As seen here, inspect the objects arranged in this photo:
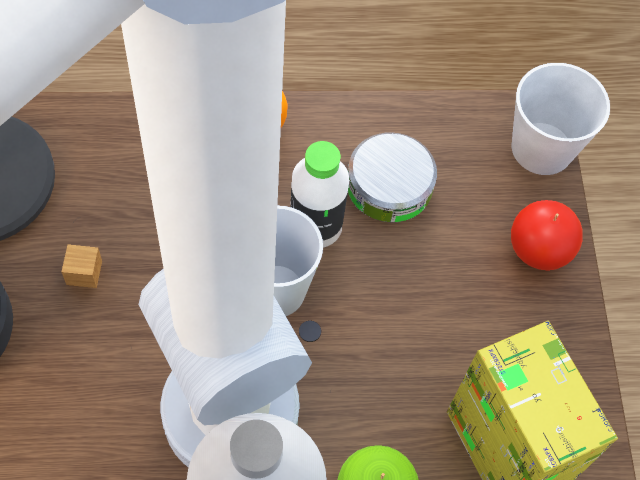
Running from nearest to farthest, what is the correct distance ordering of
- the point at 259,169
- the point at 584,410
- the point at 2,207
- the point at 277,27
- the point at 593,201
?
1. the point at 277,27
2. the point at 259,169
3. the point at 584,410
4. the point at 2,207
5. the point at 593,201

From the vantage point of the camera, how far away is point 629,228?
201.6 cm

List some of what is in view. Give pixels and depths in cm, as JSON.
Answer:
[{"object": "can", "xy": [391, 177], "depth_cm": 100.2}, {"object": "coin", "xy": [310, 331], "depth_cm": 96.2}]

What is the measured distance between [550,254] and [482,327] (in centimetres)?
9.1

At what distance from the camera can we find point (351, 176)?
1003mm

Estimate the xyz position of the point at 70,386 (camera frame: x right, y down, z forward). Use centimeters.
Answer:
(-21.9, 12.9, 92.9)

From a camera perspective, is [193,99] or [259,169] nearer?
[193,99]

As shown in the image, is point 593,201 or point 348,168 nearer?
point 348,168

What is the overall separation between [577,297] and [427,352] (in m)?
0.16

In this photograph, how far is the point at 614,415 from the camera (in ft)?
3.09

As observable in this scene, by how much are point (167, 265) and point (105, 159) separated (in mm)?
447

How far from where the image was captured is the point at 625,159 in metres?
2.09

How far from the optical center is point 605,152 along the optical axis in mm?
2092

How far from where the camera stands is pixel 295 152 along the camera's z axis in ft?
3.44

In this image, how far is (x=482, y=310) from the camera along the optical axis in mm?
982

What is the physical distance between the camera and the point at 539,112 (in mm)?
1063

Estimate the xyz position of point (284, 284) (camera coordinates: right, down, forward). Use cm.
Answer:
(-3.0, 3.7, 88.1)

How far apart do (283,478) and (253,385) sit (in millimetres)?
114
